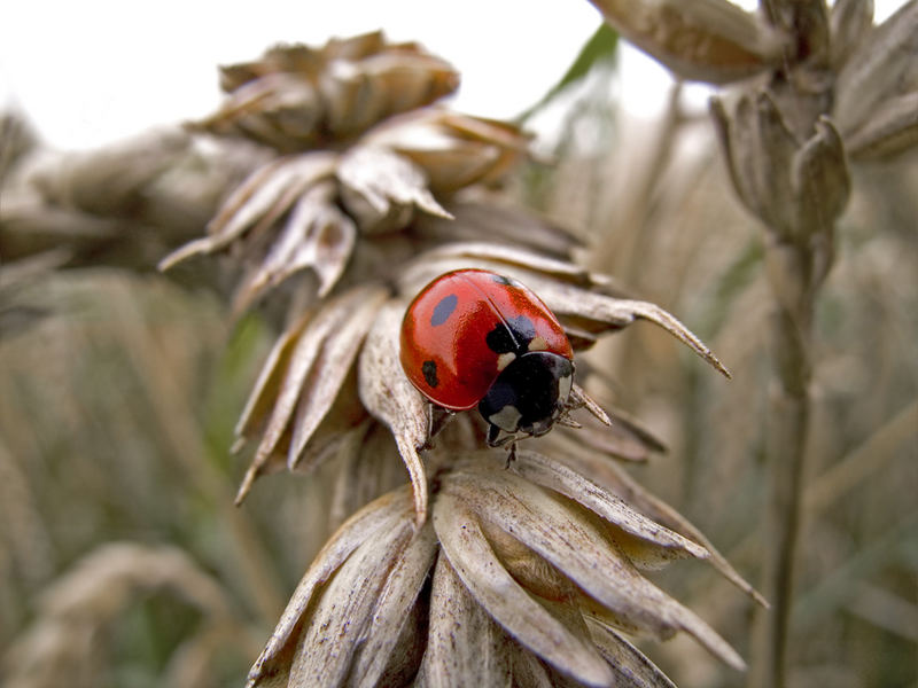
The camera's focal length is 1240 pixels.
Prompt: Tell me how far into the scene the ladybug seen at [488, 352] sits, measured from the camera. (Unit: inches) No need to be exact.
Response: From the viewpoint of this photo, the ladybug seen at [488, 352] is 2 inches away.

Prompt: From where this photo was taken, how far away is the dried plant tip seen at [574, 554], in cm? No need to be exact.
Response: The z-distance from the camera to the dried plant tip seen at [574, 554] is 4 centimetres.

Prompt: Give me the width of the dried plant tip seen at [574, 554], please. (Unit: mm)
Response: From the image, the width of the dried plant tip seen at [574, 554] is estimated at 5 millimetres.

